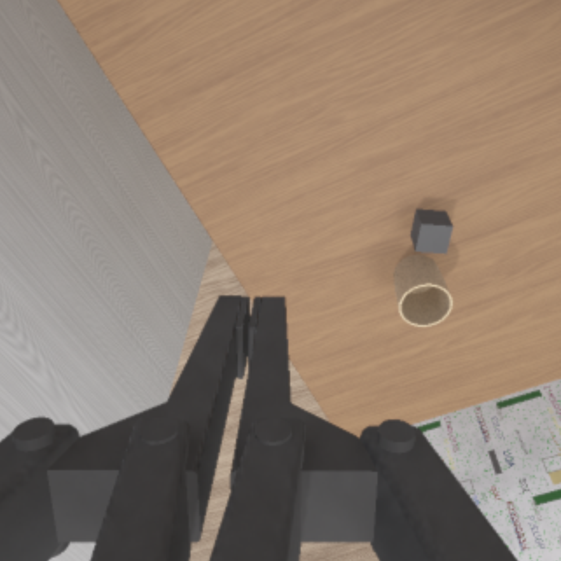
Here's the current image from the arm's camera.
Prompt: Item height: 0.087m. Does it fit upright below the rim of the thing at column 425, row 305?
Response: no

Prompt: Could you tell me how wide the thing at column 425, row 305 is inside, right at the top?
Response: 0.045m

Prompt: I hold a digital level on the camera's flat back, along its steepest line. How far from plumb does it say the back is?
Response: 55°

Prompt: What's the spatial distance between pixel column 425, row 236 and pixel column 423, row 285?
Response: 0.044m

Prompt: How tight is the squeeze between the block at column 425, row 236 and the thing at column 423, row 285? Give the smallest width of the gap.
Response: 0.019m

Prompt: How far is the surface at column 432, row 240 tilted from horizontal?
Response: 0°

